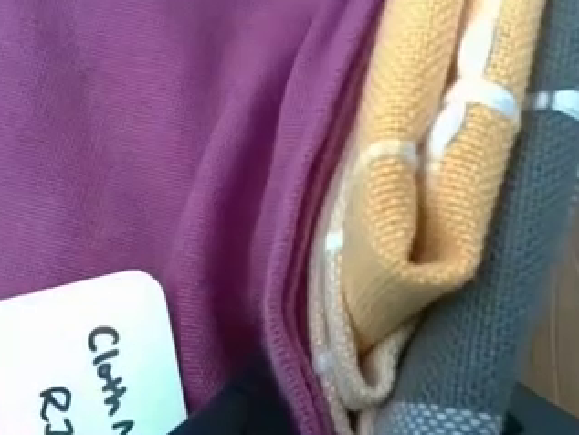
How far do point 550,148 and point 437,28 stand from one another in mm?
18

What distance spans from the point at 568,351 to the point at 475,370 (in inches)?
1.59

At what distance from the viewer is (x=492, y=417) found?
0.059 metres

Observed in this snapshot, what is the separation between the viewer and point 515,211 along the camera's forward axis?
0.063 m

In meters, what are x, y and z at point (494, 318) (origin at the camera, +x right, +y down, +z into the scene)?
(0.021, 0.010, 0.061)

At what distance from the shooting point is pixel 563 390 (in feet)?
0.297

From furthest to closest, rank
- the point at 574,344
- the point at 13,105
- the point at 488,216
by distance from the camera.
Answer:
the point at 13,105 → the point at 574,344 → the point at 488,216

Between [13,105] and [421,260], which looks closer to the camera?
[421,260]

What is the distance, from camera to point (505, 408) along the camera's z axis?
6.0 centimetres

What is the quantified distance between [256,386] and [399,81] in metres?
0.040

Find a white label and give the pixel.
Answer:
(81, 355)

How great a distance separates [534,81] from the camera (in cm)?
6.6

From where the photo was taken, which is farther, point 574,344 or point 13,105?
point 13,105

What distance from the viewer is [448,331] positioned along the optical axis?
0.202ft

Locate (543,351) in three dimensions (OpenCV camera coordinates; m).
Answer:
(0.040, 0.021, 0.093)

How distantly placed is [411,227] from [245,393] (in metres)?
0.028

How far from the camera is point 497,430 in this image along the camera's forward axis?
58 mm

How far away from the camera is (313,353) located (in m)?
0.072
